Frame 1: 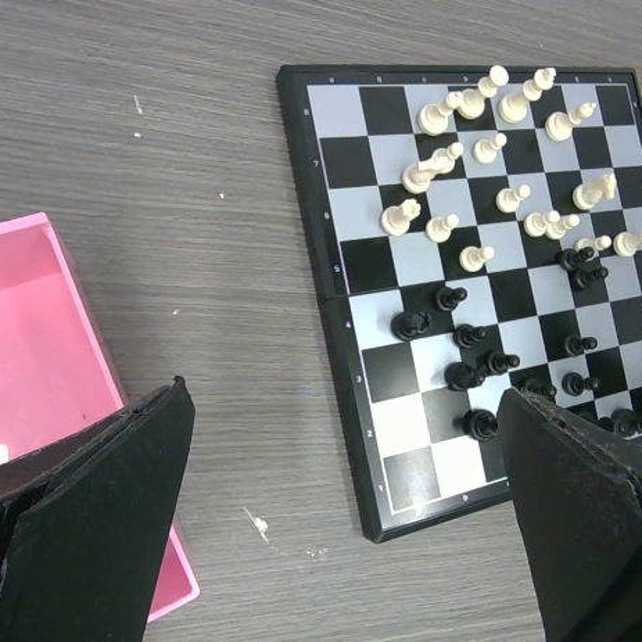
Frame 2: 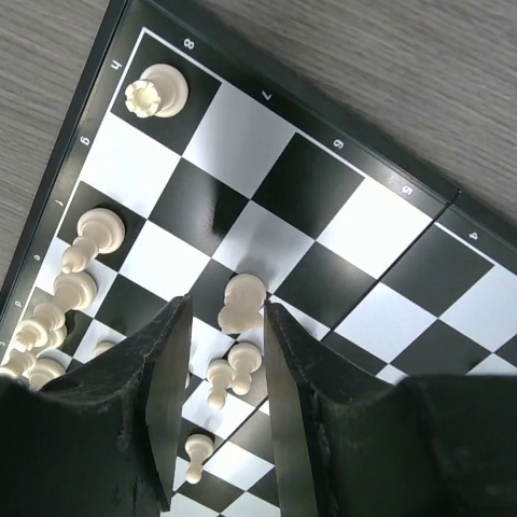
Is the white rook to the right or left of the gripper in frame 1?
right
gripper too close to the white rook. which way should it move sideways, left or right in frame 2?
right
